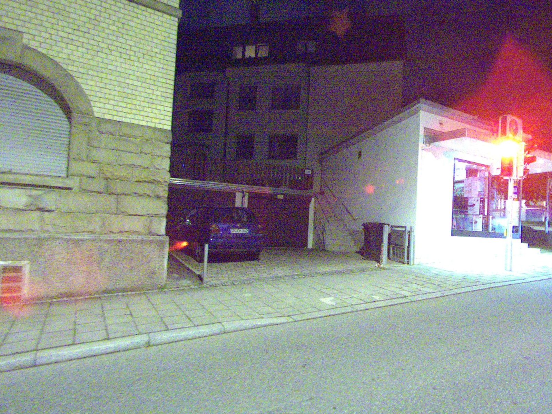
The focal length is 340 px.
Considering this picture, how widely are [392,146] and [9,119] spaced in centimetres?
903

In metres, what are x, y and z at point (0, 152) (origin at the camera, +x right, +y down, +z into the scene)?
(-3.96, -0.76, 5.10)

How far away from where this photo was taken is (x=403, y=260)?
916cm

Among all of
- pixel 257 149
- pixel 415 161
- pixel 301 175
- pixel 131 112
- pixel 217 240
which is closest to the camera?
pixel 131 112

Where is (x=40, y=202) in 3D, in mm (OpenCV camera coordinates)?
(-3426, -63, 5118)

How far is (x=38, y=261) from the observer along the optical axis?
510cm

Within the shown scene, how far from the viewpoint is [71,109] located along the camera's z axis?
17.5ft

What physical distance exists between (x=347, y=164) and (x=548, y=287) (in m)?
8.10

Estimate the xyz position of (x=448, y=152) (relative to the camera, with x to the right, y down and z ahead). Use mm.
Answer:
(5040, -1520, 9695)

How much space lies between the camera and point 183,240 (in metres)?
9.83

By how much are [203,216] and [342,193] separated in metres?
7.36

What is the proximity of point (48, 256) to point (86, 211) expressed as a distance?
797 millimetres

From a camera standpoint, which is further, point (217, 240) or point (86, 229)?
point (217, 240)

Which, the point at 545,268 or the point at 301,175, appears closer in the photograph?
the point at 545,268

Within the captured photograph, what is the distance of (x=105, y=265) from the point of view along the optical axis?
548cm

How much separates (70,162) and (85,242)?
1.19 metres

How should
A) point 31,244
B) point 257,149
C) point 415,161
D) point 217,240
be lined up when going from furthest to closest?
point 257,149 → point 415,161 → point 217,240 → point 31,244

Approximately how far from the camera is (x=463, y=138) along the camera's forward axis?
27.9 feet

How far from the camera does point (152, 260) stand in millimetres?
5829

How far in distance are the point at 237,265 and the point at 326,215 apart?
7.41 m

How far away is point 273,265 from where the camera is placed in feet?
26.2

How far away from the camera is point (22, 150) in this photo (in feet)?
17.3

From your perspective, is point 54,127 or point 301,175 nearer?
point 54,127
